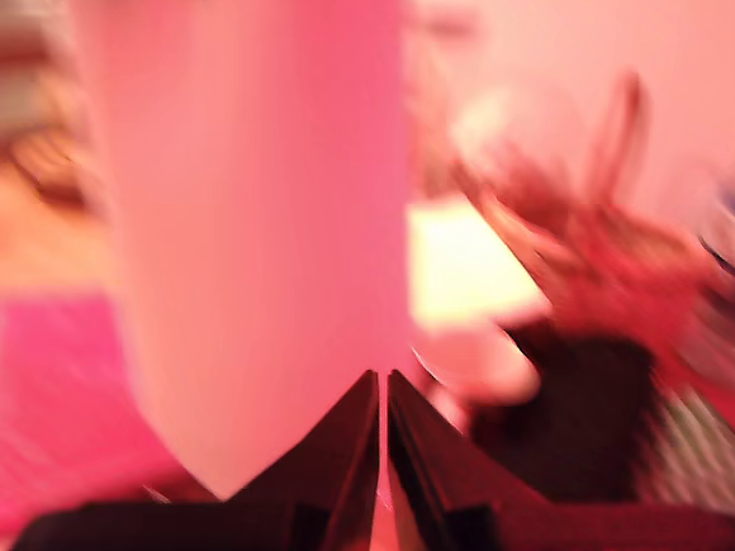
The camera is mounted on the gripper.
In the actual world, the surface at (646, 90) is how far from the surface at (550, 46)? 12.2 centimetres
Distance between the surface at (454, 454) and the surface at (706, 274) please 53.3 centimetres
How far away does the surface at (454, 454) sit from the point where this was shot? 9.1 centimetres
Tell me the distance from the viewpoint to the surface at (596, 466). 35.1 centimetres
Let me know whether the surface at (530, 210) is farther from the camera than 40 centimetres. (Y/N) Y
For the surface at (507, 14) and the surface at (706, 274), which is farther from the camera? the surface at (507, 14)
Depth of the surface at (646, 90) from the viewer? 63.2 centimetres
